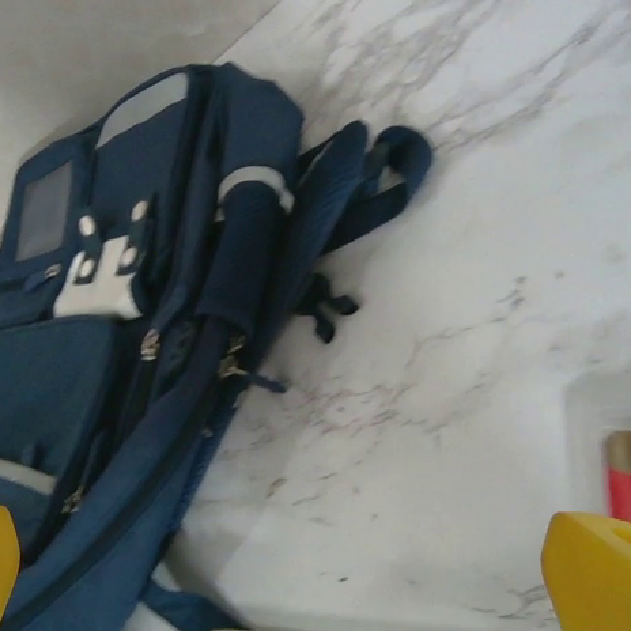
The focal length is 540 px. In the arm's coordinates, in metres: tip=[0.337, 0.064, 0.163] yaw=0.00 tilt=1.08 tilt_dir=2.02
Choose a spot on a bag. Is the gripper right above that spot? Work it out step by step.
Bag: pixel (114, 340)
Where the gripper would land: (533, 578)
Offset right in the image ≈ -0.184 m
Offset up in the image ≈ 0.126 m
Image right, in the arm's axes = (cos(yaw), sin(yaw)) = (cos(0.00), sin(0.00)) = (1.000, 0.000)
Image up, in the arm's axes = (-sin(yaw), cos(yaw)) = (0.000, 1.000)
Move = offset right × image right + offset up × image up = -0.184 × (1.000, 0.000) + 0.126 × (0.000, 1.000) = (-0.184, 0.126) m
Target = tip + move = (0.337, 0.064) + (-0.184, 0.126) = (0.153, 0.190) m
Length of the move = √((-0.184)² + 0.126²) = 0.223 m
Lined up (within 0.02 m)? 0.223 ≥ 0.02, so no
